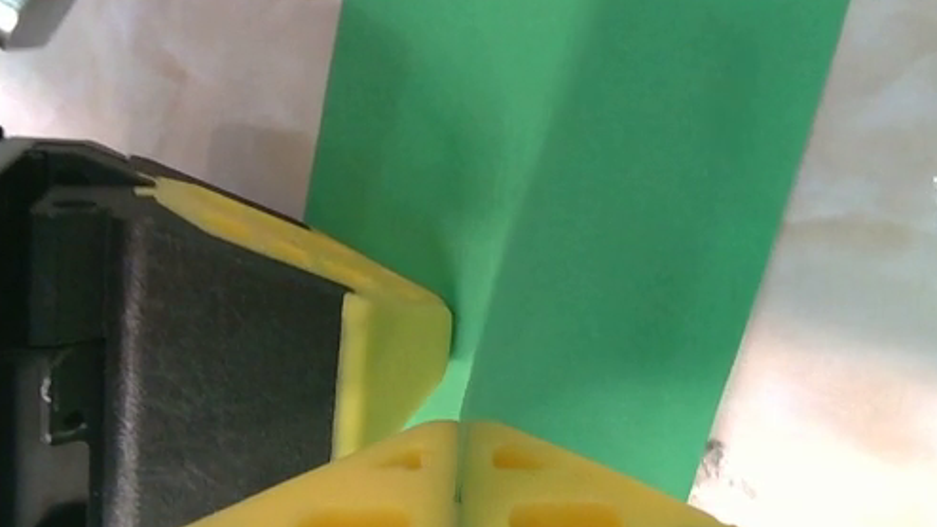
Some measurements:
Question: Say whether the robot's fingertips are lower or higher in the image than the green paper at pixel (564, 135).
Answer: The robot's fingertips are lower in the image.

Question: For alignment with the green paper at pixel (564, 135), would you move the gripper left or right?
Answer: The green paper at pixel (564, 135)? right.

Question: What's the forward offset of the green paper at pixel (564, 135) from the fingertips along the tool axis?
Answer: Approx. 2.4 in.

